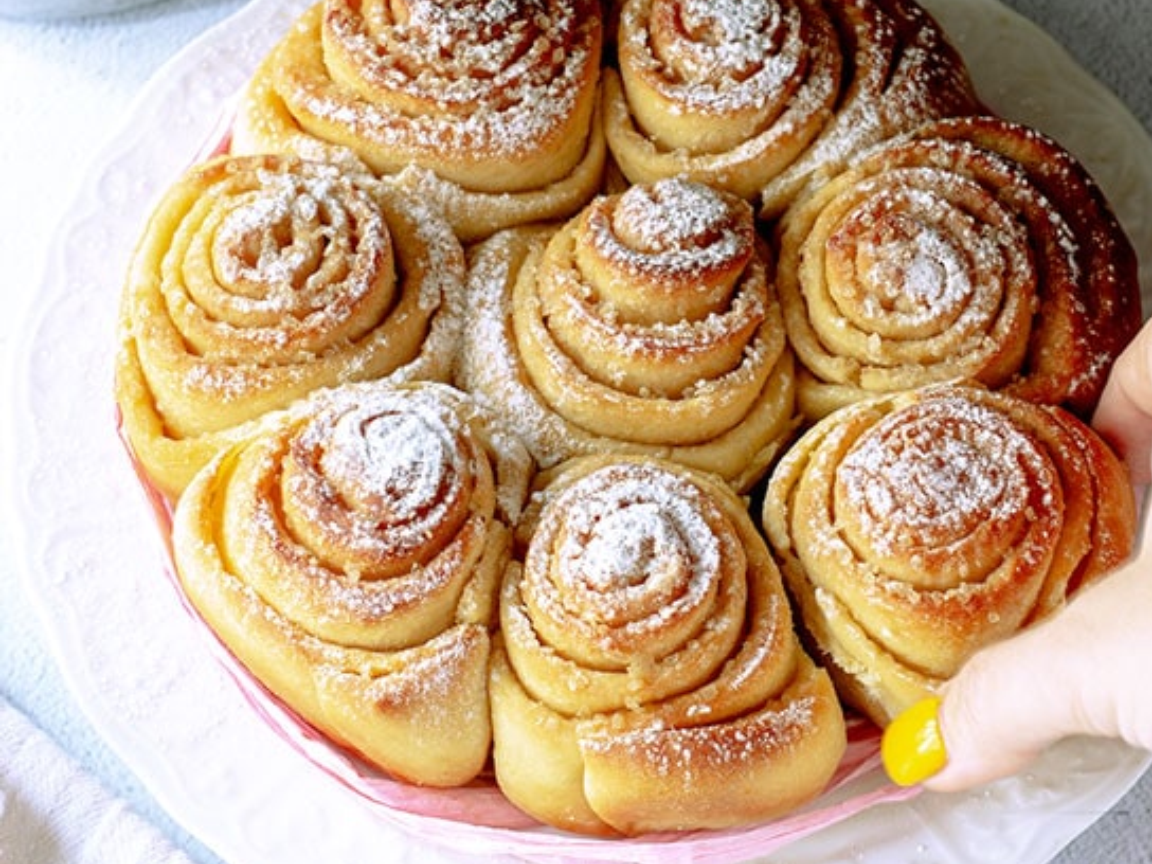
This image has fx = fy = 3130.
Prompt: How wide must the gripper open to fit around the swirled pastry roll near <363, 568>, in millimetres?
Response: 77

